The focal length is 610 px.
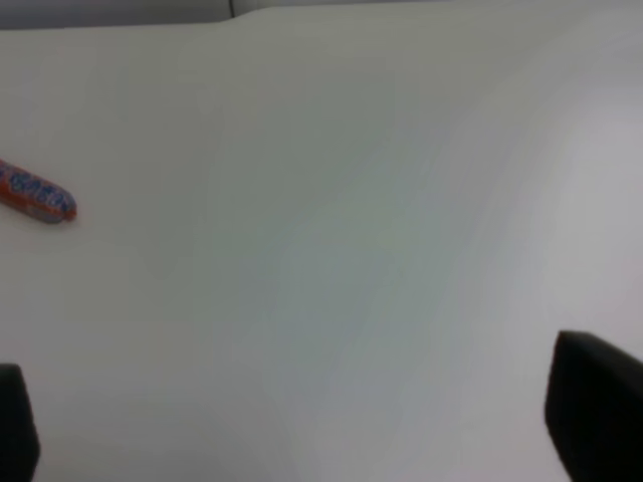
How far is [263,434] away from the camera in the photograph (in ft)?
1.22

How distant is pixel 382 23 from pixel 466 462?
0.41m

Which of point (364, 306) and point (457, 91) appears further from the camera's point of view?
point (457, 91)

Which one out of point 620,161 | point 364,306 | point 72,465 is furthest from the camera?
point 620,161

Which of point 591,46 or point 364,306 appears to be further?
point 591,46

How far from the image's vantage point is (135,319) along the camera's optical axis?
41.6cm

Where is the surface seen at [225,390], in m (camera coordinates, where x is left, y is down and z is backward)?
(0.064, 0.085, -0.386)

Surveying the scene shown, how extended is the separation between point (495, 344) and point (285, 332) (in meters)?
0.14

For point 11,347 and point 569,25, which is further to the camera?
point 569,25

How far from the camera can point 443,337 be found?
404 millimetres

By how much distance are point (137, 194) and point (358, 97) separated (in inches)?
7.94

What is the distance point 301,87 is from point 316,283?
201 mm

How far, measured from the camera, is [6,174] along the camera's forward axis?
45.9cm

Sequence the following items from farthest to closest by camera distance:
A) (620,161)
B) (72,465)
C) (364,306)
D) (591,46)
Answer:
1. (591,46)
2. (620,161)
3. (364,306)
4. (72,465)

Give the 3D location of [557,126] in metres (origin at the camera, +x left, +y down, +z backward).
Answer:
(-0.187, -0.104, -0.507)

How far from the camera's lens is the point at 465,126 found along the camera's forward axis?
1.673 ft

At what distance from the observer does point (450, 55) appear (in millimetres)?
559

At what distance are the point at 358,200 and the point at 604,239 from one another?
0.18m

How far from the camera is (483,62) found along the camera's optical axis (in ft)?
1.81

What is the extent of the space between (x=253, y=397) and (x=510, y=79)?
0.35 meters

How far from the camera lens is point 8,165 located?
18.45 inches

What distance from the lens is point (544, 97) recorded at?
526mm

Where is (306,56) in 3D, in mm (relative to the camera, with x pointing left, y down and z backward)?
(19, -179, -563)
